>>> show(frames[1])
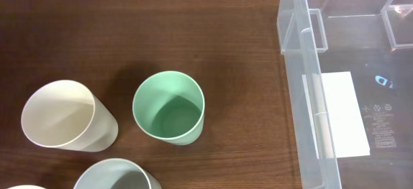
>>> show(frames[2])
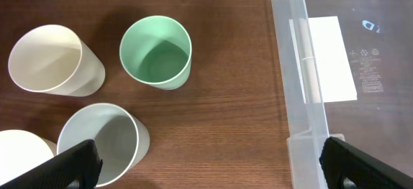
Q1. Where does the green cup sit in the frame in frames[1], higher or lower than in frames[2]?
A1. lower

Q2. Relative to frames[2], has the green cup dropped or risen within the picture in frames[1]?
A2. dropped

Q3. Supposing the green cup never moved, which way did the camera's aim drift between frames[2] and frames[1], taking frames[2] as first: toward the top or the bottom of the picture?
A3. the top

